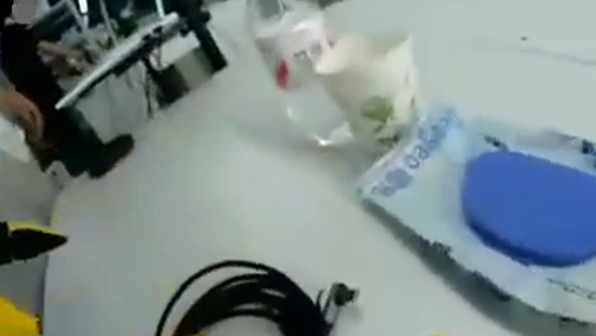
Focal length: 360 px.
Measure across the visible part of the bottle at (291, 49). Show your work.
Real span ≈ 5.5 cm
Endpoints: (265, 62), (328, 33)
Span in pixels = sqrt((328 - 265)^2 + (62 - 33)^2) = 69 px
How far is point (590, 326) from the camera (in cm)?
11.8
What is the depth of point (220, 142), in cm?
41.8
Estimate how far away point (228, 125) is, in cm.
44.5
